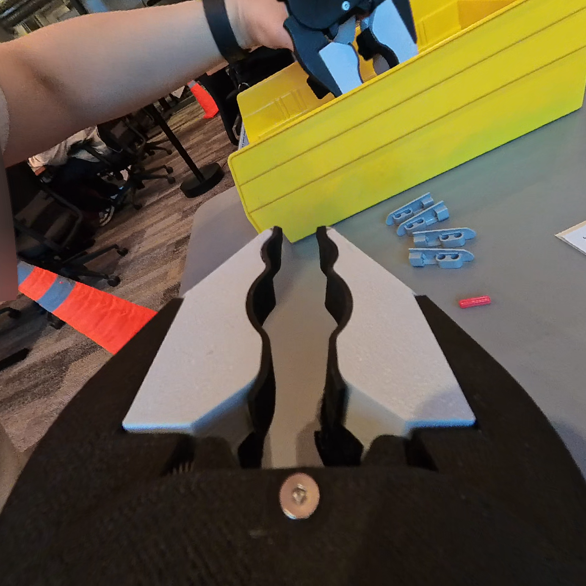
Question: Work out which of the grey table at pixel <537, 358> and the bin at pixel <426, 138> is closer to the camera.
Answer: The grey table.

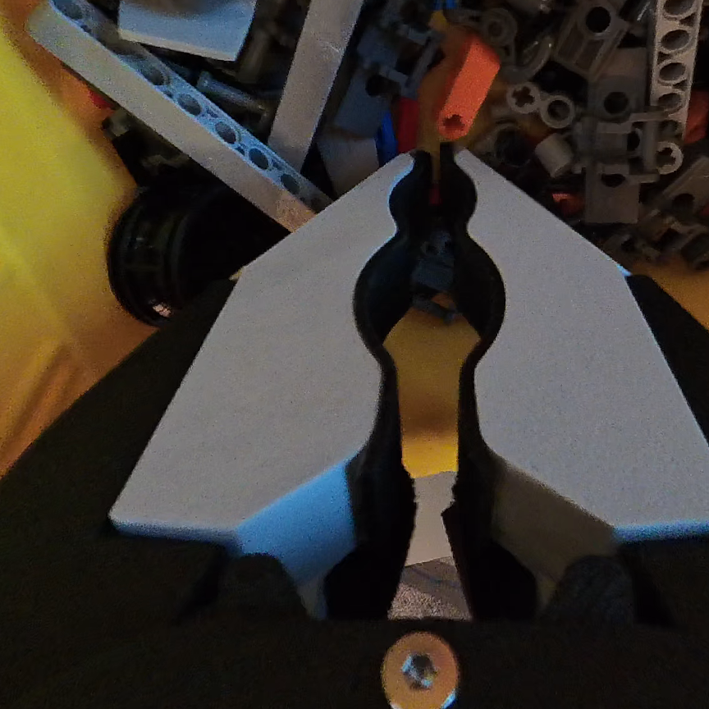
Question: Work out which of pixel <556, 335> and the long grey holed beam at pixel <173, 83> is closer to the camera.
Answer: Pixel <556, 335>.

